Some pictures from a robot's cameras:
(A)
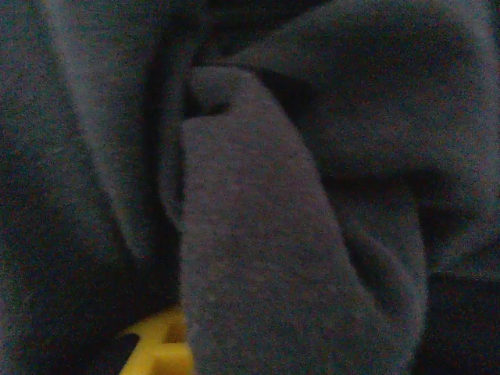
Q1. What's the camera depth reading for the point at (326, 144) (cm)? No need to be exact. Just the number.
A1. 7

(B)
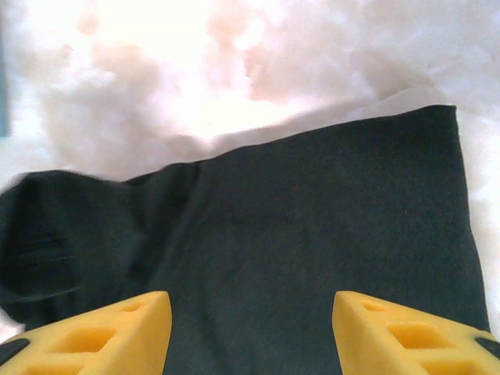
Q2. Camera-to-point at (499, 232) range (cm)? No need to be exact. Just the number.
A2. 18

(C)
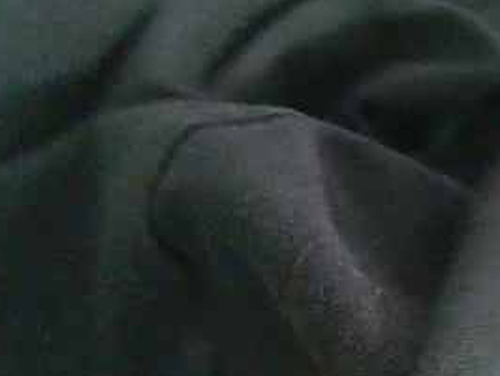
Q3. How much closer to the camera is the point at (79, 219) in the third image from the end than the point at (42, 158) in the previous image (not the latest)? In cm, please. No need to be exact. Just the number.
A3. 20

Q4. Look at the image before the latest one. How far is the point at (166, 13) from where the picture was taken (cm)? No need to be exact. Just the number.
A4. 25

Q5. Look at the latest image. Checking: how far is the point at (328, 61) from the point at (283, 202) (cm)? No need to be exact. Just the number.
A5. 10

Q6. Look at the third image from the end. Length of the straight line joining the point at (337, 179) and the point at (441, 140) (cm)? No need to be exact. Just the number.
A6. 3

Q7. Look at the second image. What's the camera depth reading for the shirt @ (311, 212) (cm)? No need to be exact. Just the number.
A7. 19

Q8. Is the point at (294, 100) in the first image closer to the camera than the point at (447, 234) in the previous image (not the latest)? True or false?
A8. True

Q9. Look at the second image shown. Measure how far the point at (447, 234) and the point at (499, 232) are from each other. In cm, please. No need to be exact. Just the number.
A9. 4

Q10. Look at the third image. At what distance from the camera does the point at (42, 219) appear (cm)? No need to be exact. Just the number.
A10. 15

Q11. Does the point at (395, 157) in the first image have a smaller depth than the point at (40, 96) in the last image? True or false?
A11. True

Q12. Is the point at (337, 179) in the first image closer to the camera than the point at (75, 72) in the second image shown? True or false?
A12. True

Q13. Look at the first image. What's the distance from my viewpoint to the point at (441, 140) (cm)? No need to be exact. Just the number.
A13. 7

